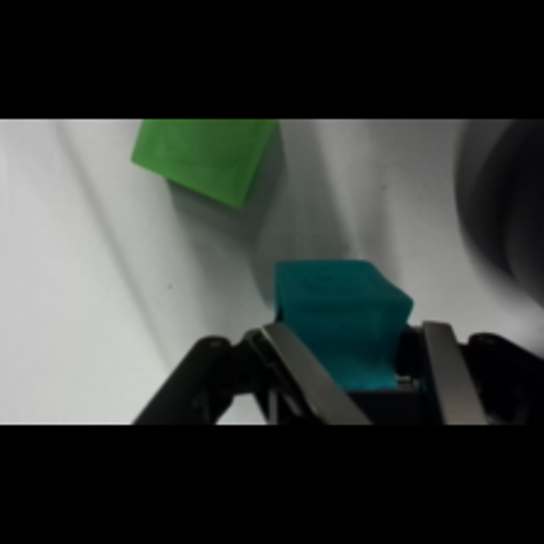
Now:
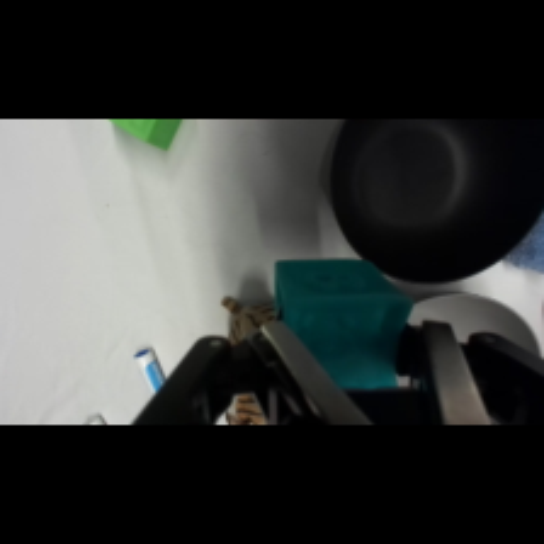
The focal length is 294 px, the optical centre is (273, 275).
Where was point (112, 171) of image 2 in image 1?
[171, 240]
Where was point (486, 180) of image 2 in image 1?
out of view
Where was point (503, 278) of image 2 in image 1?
out of view
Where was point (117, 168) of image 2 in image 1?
[178, 236]
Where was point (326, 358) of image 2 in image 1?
moved
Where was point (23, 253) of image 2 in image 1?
[63, 363]
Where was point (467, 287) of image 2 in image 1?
out of view
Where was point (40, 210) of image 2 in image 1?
[78, 305]
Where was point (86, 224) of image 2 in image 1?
[142, 315]
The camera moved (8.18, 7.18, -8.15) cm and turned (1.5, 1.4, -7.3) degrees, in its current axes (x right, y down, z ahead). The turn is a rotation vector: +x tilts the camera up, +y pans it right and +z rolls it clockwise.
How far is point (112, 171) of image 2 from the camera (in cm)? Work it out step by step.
Same point in image 1: (171, 240)
Lens distortion: small
With the camera's turn undone = (171, 240) rotated by (-1.5, -1.4, 7.3) degrees = (168, 234)
Disparity in y = 234 - 171 = 63 px
Pixels from centre = 234 - 275 = -41 px
Depth = (focal length × move down - pixels from centre × move ahead) / disparity = (294 × 7.18 - (-41) × (-8.15)) / 63 = (2110.92 - 334.15) / 63 = 1776.77 / 63 = 28.2 cm
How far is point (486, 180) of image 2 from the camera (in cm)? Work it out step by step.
Same point in image 1: out of view, so can't triangulate
Depth ≈ 27.0 cm
